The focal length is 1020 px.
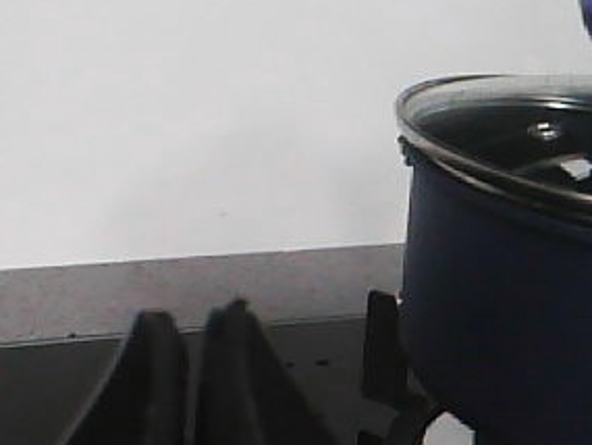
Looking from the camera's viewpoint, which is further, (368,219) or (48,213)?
(368,219)

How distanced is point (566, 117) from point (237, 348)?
28.3cm

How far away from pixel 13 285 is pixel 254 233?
0.15m

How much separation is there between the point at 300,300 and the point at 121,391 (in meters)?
0.48

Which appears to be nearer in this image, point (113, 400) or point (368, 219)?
point (113, 400)

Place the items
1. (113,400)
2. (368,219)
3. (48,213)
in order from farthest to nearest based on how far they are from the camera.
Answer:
(368,219)
(48,213)
(113,400)

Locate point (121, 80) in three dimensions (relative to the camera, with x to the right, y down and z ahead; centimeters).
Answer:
(-9.8, -7.9, 56.5)

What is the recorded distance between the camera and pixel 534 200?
1.021 ft

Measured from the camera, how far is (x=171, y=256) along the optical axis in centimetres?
61.7

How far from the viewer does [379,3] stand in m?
0.60

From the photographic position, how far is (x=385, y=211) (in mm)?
652

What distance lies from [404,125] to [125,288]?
0.842 ft

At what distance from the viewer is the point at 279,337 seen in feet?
1.72

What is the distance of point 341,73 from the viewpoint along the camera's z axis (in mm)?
608

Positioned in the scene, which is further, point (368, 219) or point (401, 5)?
point (368, 219)

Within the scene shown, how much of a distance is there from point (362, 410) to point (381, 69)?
0.741 feet

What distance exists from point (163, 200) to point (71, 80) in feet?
0.30

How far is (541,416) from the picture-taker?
13.03 inches

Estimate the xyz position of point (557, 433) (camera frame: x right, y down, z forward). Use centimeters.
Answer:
(7.7, 6.2, 32.9)

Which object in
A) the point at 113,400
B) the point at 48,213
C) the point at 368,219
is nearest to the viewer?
the point at 113,400

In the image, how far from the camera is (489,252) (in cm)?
32.9

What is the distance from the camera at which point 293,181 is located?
2.049ft

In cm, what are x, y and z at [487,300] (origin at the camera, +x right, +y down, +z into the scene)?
(5.9, 2.4, 33.5)
